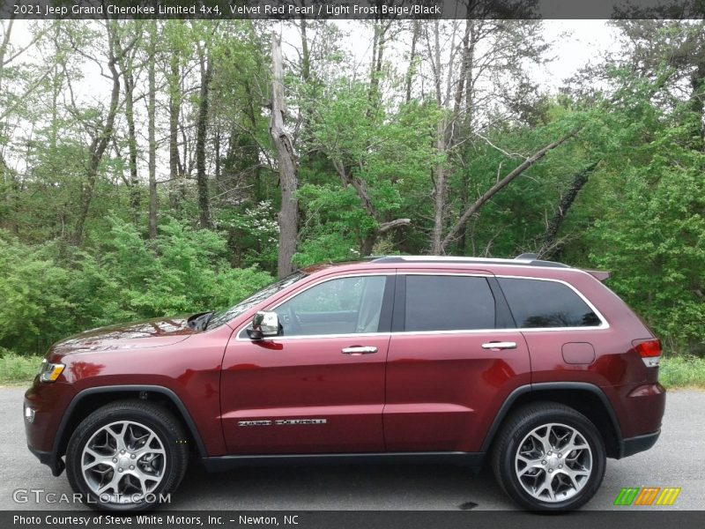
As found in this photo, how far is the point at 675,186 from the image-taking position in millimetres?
18453

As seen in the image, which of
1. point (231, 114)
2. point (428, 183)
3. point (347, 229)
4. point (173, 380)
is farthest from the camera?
point (231, 114)

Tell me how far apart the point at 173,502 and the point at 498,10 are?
2331 cm

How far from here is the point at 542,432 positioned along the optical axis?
12.8 ft

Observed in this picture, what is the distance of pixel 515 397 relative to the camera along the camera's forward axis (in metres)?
3.85

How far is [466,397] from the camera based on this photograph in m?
3.86

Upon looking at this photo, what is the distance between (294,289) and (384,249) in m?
14.6

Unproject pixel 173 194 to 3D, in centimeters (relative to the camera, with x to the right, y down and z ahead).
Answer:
(-747, -292, 2294)

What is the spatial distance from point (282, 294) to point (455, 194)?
21.7 metres

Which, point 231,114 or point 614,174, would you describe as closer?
point 614,174

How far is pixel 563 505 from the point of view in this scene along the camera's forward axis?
3822mm

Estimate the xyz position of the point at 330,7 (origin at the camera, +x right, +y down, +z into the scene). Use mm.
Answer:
(-943, -10780, 23094)

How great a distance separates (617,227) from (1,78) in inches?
942

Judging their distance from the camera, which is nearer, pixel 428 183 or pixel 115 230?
pixel 115 230

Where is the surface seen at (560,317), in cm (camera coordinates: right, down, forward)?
(154, 39, 407)

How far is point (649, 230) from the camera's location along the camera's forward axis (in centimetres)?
1919

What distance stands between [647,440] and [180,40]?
1892 centimetres

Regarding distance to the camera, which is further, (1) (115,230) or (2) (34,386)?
(1) (115,230)

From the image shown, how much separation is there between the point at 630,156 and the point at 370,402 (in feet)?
68.3

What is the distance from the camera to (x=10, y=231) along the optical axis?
1920 centimetres

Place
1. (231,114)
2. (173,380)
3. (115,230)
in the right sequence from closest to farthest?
(173,380) < (115,230) < (231,114)

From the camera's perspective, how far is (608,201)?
2123cm

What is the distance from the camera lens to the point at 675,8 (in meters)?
22.7
